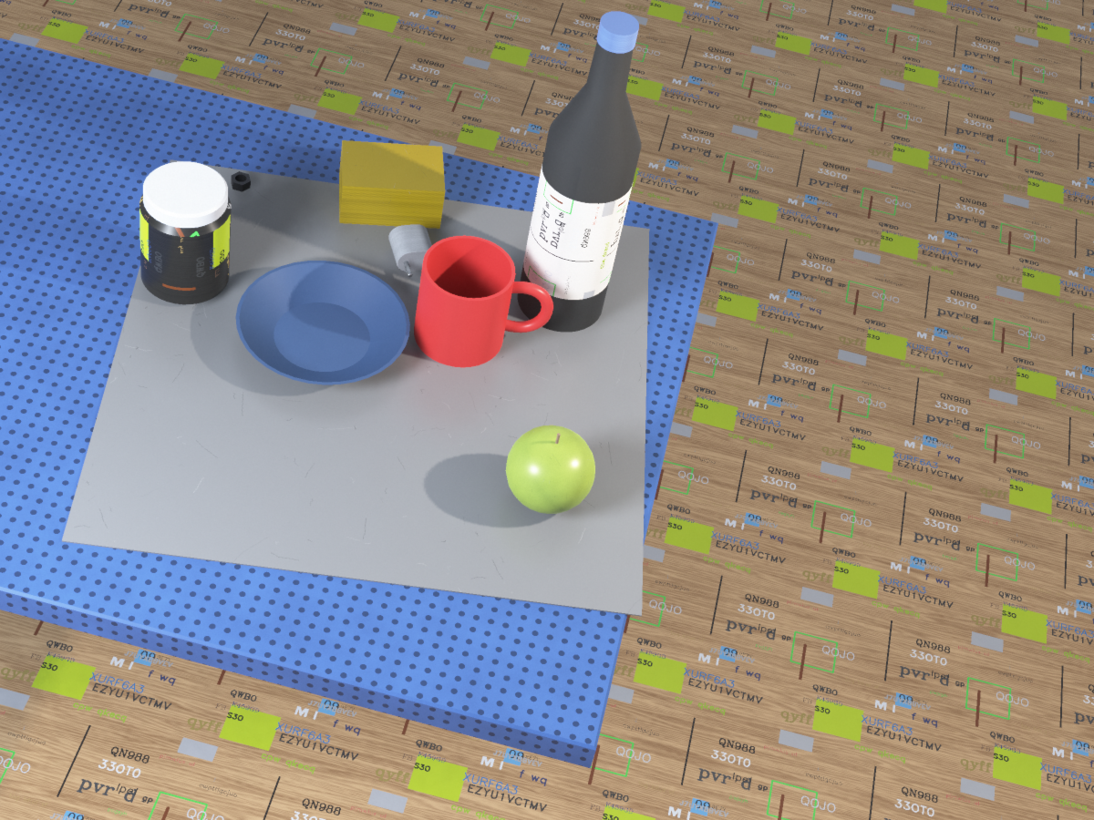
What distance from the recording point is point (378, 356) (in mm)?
1562

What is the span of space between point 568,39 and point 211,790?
1519 mm

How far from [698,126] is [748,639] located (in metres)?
1.002

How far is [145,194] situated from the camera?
4.984 ft

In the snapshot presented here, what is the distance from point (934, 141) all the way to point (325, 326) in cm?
175.8

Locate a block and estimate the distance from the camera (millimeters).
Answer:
(391, 184), 1658 millimeters

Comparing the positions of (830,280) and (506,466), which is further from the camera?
(830,280)

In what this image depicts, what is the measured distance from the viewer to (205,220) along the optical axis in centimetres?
152.0

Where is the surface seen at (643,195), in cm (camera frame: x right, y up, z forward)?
(14.8, 33.1, 289.8)

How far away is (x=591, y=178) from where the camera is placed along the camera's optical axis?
1500mm

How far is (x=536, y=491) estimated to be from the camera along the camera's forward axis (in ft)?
4.765

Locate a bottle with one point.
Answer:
(584,187)

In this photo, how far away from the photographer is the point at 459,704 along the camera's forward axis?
1.363 metres

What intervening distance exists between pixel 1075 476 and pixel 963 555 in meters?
0.247

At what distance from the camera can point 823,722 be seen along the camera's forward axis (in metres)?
2.294

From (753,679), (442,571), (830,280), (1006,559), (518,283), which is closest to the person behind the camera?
(442,571)

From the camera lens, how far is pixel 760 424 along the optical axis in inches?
102.85

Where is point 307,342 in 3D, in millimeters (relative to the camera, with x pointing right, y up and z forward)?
(-200, 57, 1573)
